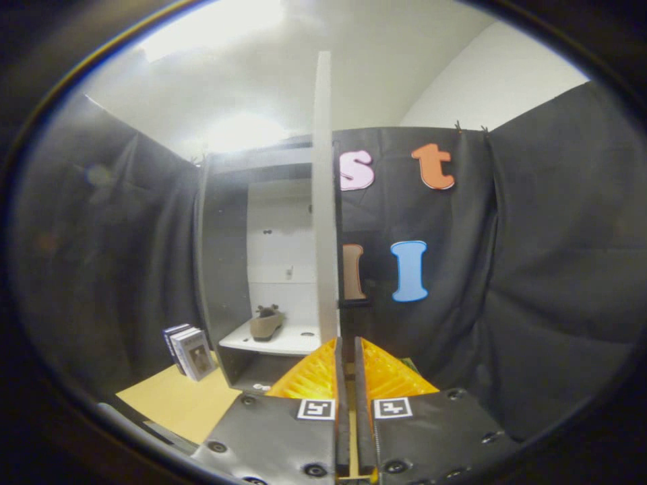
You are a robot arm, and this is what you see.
<question>Give me the depth of the shoe cabinet seen at (228, 270). I need it in cm. Reply in plain English.</question>
<answer>Estimated at 64.6 centimetres.</answer>
<question>Between pixel (201, 348) and the tan shoe seen at (267, 324), which is at greater depth? Reply in plain English.</question>
<answer>Pixel (201, 348) is deeper.</answer>
<question>Estimate how far from the lens pixel (401, 310) is. I need it in cm. Reply in plain English.</question>
<answer>Looks like 79.2 centimetres.</answer>
